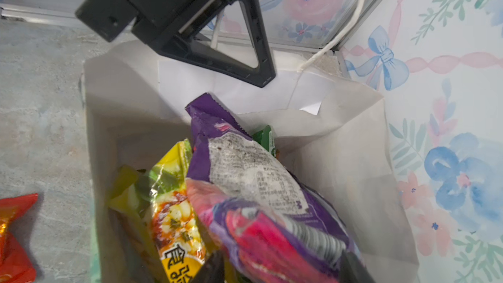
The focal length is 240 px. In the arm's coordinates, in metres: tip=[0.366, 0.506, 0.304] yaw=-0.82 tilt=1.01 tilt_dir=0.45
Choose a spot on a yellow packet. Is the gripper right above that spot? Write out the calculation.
Yellow packet: pixel (153, 205)
Going straight down, the gripper lands at: (279, 265)
Offset right in the picture ≈ -0.050 m
Offset up in the picture ≈ 0.030 m
Picture right, in the arm's axes = (cos(yaw), sin(yaw)) = (cos(-0.82), sin(-0.82)) = (0.682, -0.731)
Picture up, in the arm's axes = (-sin(yaw), cos(yaw)) = (0.731, 0.682)
Move = offset right × picture right + offset up × picture up = -0.050 × (0.682, -0.731) + 0.030 × (0.731, 0.682) = (-0.012, 0.057) m
New position = tip + move = (0.366, 0.506) + (-0.012, 0.057) = (0.354, 0.563) m
Distance to move = √((-0.012)² + 0.057²) = 0.058 m
Lined up (within 0.02 m)? 0.058 ≥ 0.02, so no
